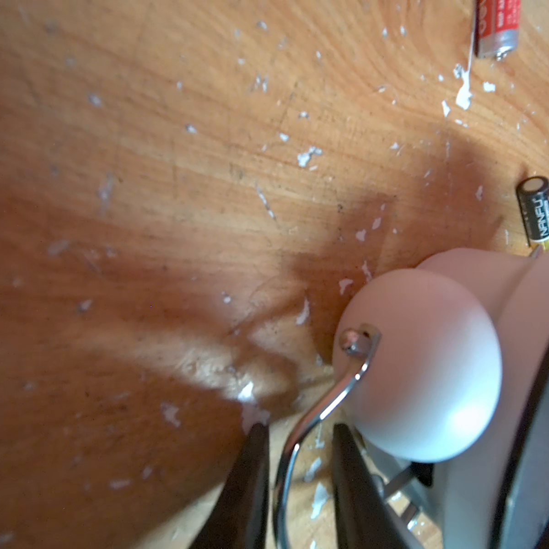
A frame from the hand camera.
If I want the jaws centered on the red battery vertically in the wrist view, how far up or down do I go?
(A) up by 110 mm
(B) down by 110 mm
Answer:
(A)
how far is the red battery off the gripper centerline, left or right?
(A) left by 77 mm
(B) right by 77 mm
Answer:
(B)
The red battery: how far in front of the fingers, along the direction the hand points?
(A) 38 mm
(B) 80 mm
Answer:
(B)
